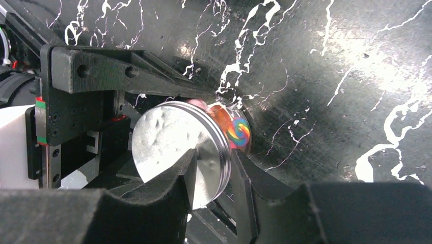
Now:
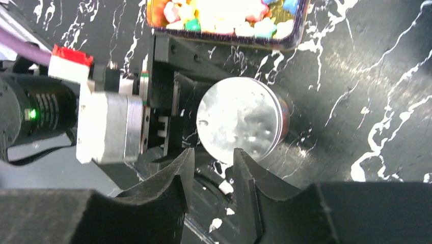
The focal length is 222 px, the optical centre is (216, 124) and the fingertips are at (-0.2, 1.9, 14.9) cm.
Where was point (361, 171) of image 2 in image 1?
[369, 167]
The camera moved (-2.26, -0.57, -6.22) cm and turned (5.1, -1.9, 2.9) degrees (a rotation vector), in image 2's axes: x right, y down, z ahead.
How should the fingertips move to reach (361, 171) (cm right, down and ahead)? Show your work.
In image 1: (369, 167)
Lens distortion: small
Corrected for the turn = (369, 167) rotated by (-5.1, 1.9, -2.9) degrees = (386, 181)
Shift in x = 386 - 361 = 25 px
Pixels from centre = 386 - 216 = 170 px
Depth = (focal length × move right - pixels from centre × move ahead) / shift = (222 × (-2.26) - 170 × (-6.22)) / 25 = (-501.72 - (-1057.4)) / 25 = 555.68 / 25 = 22.2 cm
Right of the camera ≈ 14.7 cm
Down from the camera ≈ 4.8 cm
From the fingertips = (right, down, depth) - fingertips = (14.7, 4.8, 22.2) - (-0.2, 1.9, 14.9) = (14.9, 2.9, 7.3) cm
Between the fingers? no
